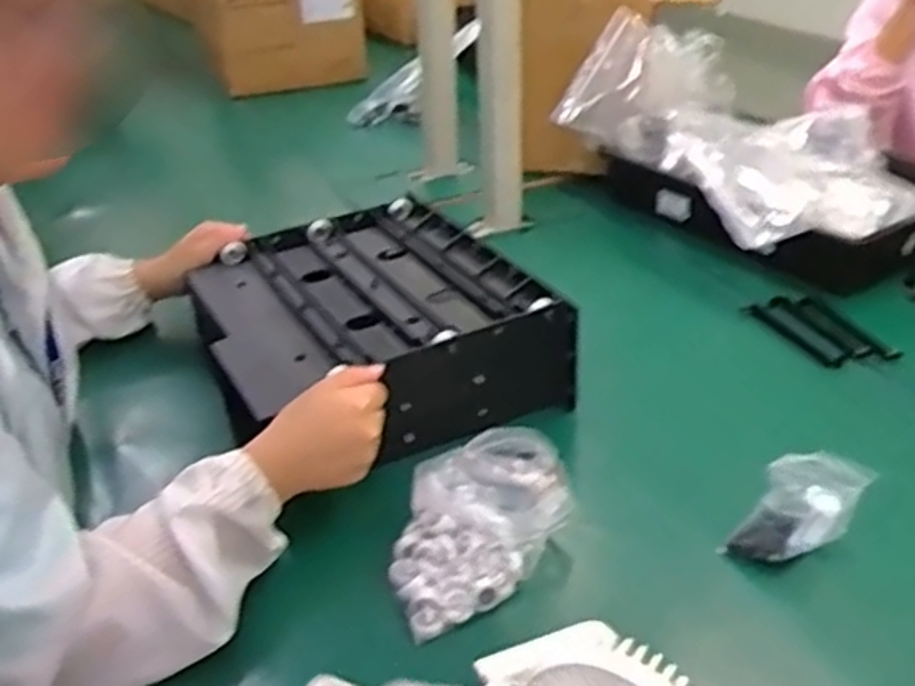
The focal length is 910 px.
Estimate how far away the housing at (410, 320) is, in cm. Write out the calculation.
Endpoints: (228, 410), (575, 307)
True span ≈ 38.4 cm
Span in the image = √((575 − 228)² + (410 − 307)²) = 362 px
Depth = focal length × true span ÷ span in the image = 910 × 38.4 ÷ 362 = 96.5 cm
